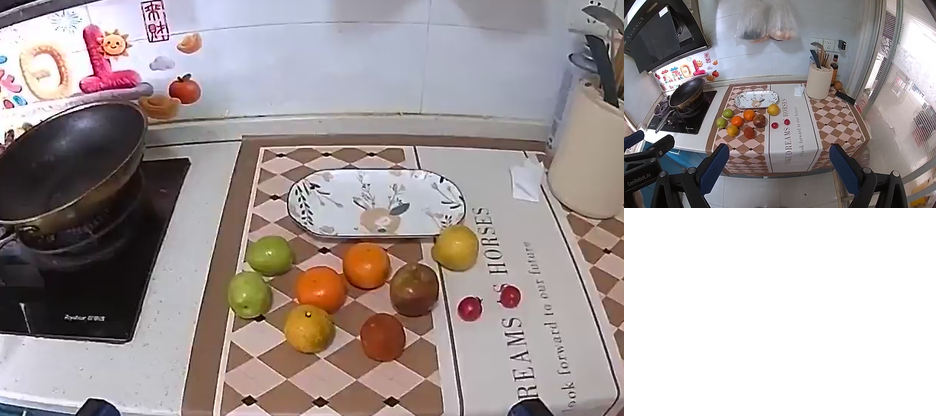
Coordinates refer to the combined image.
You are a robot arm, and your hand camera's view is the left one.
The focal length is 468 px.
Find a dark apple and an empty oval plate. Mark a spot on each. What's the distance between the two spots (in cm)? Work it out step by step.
Dark apple: at (415, 288), depth ~ 57.2 cm
Empty oval plate: at (376, 203), depth ~ 73.9 cm
Gap across the image ~ 13.0 cm
Depth gap = 73.9 - 57.2 = 16.7 cm
Total distance = sqrt(gap across the image**2 + depth gap**2) = sqrt(13.0**2 + 16.7**2) = 21.2 cm
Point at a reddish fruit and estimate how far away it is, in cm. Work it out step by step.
Position in the image: (382, 336)
Edges: (382, 313), (382, 361)
Span in the image = 361 - 313 = 48 px
Real span ~ 5.8 cm
Distance = focal length * real span / span in the image = 468 * 5.8 / 48 = 56.6 cm
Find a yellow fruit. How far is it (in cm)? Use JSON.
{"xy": [455, 248], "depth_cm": 61.6}
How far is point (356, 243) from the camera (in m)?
0.688
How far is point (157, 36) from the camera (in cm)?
72.7
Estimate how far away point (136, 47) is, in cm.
74.4
